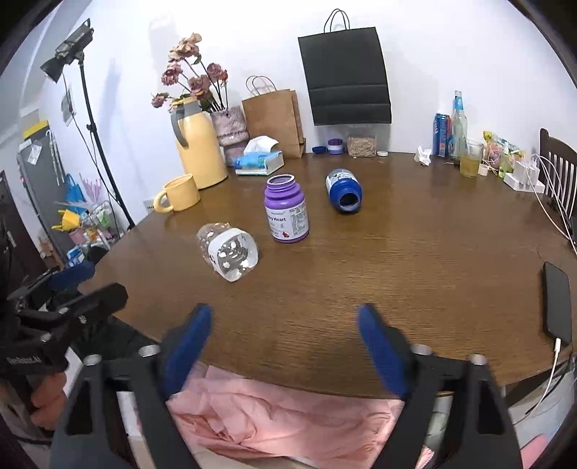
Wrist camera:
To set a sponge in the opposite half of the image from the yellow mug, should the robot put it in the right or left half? right
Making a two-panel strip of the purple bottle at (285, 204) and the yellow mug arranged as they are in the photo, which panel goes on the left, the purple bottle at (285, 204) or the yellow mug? the yellow mug
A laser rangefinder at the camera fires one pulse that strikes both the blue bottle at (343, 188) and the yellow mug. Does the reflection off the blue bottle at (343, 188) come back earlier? yes
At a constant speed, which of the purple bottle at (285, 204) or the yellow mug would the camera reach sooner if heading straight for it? the purple bottle
